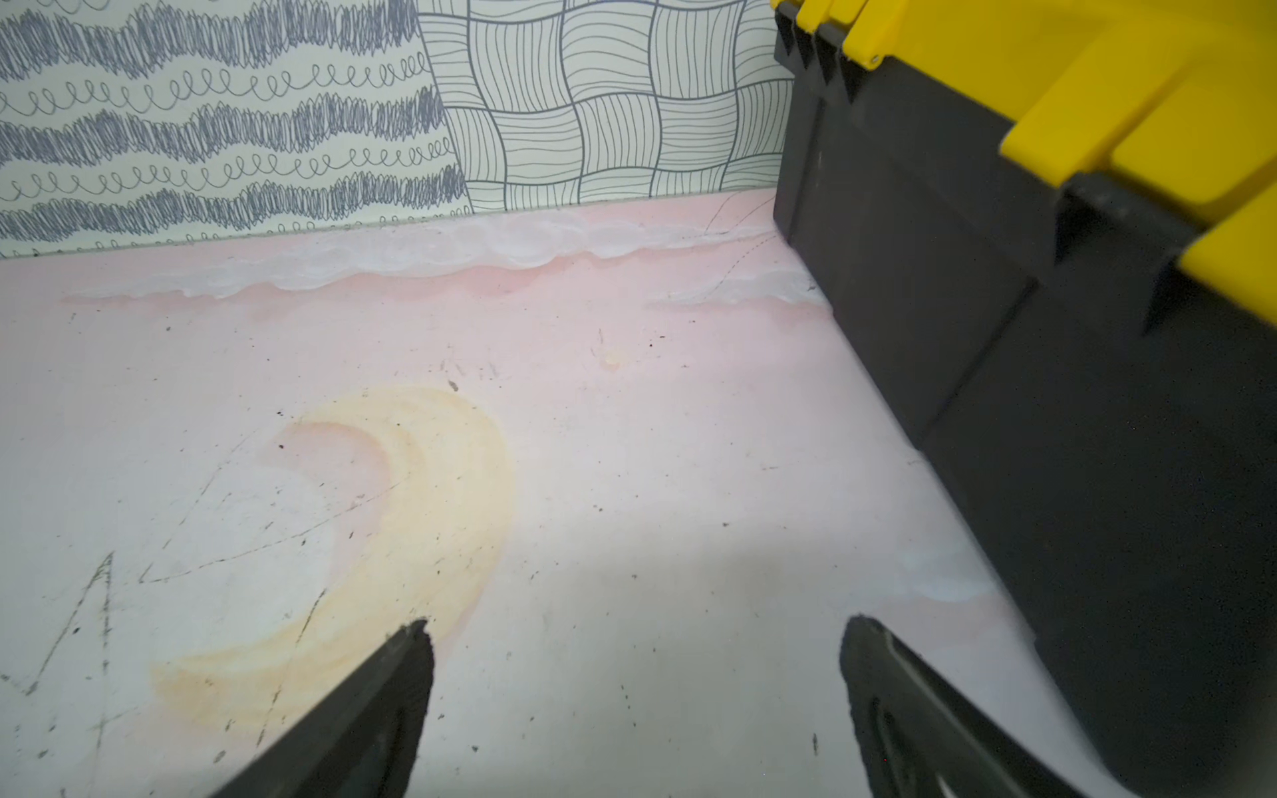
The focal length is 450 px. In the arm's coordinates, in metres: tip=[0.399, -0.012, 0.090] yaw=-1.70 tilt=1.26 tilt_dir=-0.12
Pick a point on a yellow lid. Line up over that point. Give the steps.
Yellow lid: at (1094, 110)
Going straight down, the gripper lands at: (641, 731)
Error right in the picture ≈ 0.106 m
Error up in the picture ≈ 0.082 m
Picture right, in the arm's axes = (cos(yaw), sin(yaw)) = (cos(-1.70), sin(-1.70)) = (-0.129, -0.992)
Picture up, in the arm's axes = (-sin(yaw), cos(yaw)) = (0.992, -0.129)
Move = error right × picture right + error up × picture up = 0.106 × (-0.129, -0.992) + 0.082 × (0.992, -0.129) = (0.068, -0.116) m
New position = tip + move = (0.399, -0.012) + (0.068, -0.116) = (0.467, -0.128) m
Distance to move = √(0.068² + (-0.116)²) = 0.134 m
Lined up already (within 0.02 m)? 0.134 ≥ 0.02, so no
